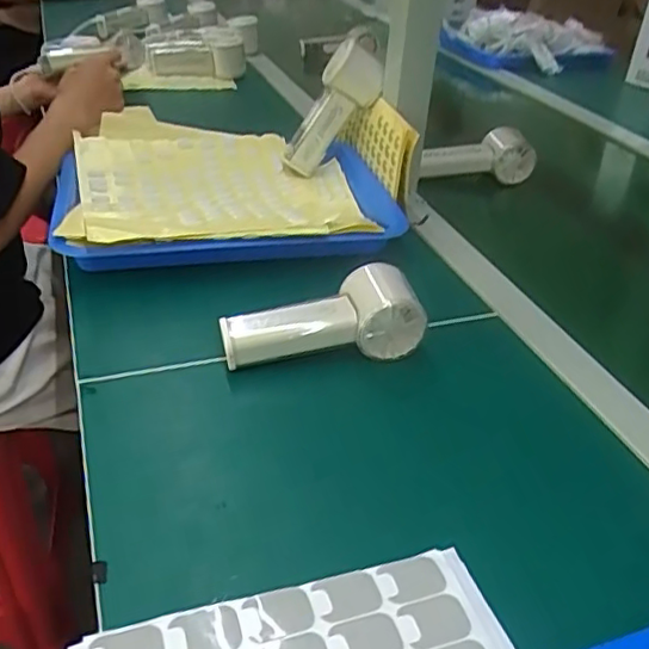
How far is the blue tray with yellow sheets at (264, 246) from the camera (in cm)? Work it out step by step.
Endpoints: (49, 235), (404, 212)
Real span ≈ 36.0 cm
Span in pixels = √((404 - 49)² + (235 - 212)²) = 356 px
Focal length ≈ 690 px
Distance = focal length · real span / span in pixels = 690 · 36.0 / 356 = 69.8 cm
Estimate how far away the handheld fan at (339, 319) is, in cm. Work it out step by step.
Endpoints: (229, 369), (419, 299)
Real span ≈ 15.4 cm
Span in pixels = √((419 - 229)² + (369 - 299)²) = 202 px
Distance = focal length · real span / span in pixels = 690 · 15.4 / 202 = 52.6 cm
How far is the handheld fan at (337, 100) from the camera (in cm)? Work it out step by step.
Endpoints: (368, 50), (304, 177)
Real span ≈ 16.0 cm
Span in pixels = √((368 - 304)² + (177 - 50)²) = 142 px
Distance = focal length · real span / span in pixels = 690 · 16.0 / 142 = 77.7 cm
